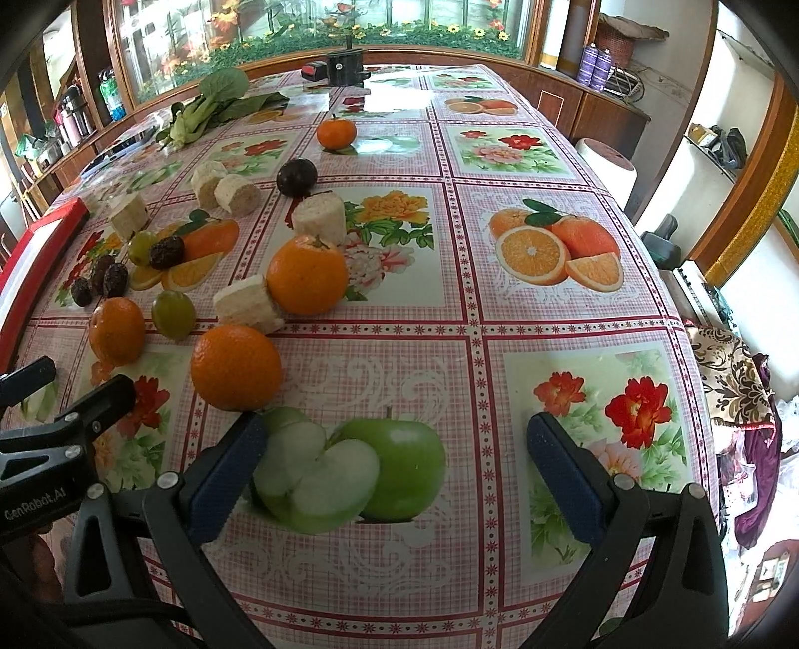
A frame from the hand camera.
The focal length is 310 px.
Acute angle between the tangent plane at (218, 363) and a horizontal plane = 22 degrees
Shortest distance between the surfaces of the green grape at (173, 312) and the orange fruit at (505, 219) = 16.3 cm
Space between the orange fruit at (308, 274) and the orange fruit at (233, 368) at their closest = 2.0 cm
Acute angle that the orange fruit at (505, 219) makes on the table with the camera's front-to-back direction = 56 degrees
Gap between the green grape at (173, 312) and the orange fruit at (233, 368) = 3.7 cm
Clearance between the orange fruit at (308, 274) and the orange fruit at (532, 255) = 8.0 cm
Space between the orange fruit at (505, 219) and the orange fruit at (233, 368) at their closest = 13.0 cm
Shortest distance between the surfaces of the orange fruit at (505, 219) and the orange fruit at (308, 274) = 8.9 cm
